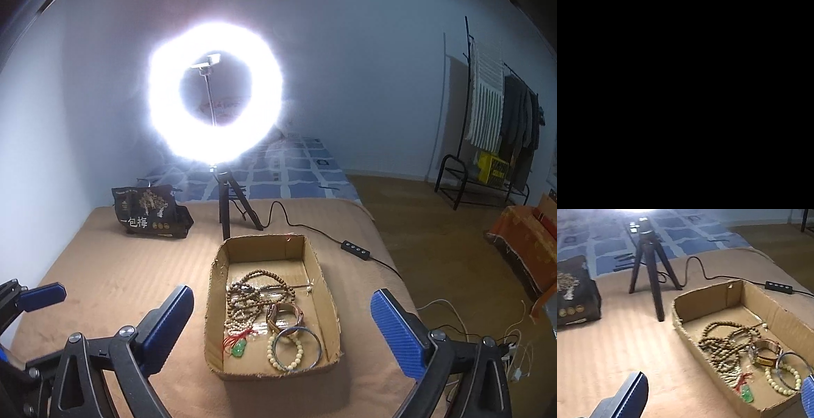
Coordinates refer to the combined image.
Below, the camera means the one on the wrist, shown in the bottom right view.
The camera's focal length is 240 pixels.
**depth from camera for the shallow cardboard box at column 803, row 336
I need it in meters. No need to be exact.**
0.37 meters or so.

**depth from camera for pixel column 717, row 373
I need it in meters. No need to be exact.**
0.30 meters or so.

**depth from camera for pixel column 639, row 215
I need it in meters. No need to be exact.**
0.42 meters or so.

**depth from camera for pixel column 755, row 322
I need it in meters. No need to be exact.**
0.46 meters or so.

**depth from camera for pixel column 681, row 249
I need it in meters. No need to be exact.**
0.78 meters or so.

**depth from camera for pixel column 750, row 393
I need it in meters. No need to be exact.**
0.33 meters or so.

